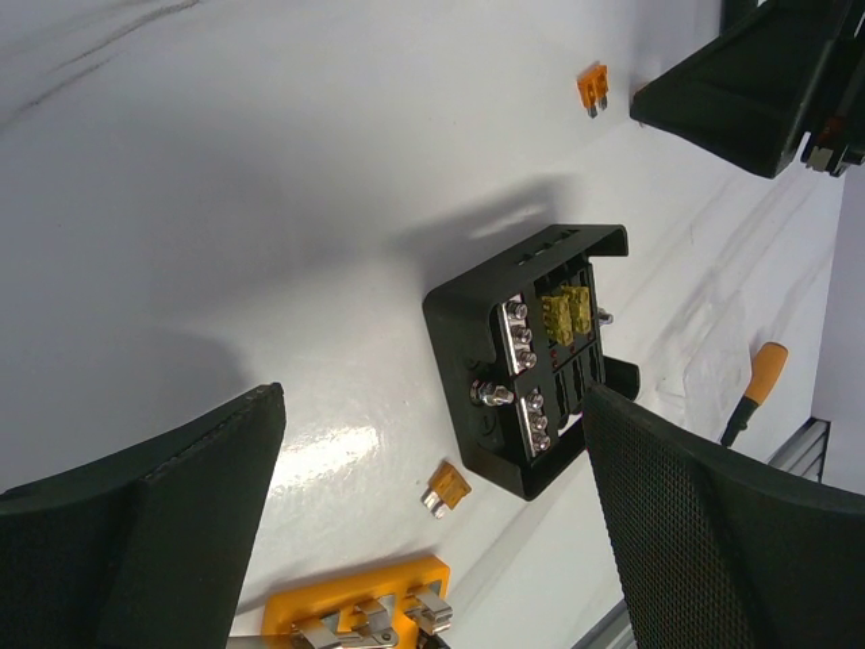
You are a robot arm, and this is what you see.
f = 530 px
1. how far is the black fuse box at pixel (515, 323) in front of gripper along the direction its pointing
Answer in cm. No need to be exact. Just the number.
4
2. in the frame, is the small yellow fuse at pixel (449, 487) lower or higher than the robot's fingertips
lower
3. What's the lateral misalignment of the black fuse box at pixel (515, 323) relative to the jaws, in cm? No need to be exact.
4 right
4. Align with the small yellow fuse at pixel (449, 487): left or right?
right
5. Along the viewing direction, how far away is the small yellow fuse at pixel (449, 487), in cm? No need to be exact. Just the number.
22
